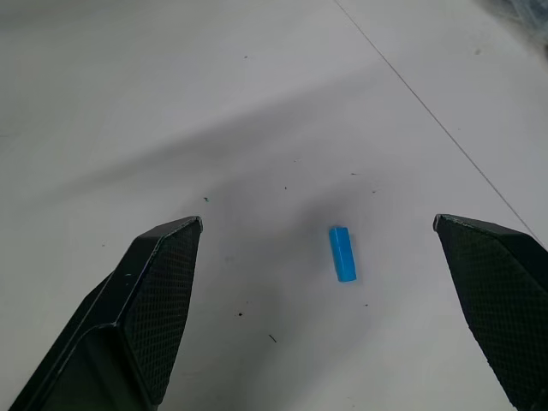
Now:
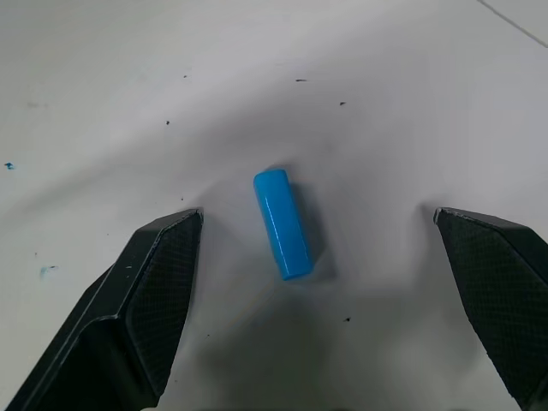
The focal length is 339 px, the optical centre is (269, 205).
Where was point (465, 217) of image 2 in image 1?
on the gripper
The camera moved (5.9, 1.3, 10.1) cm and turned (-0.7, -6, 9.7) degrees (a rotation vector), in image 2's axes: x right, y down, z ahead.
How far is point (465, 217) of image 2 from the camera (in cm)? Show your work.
In image 1: it moves with the camera, so can't triangulate
Estimated depth ≈ 8.8 cm
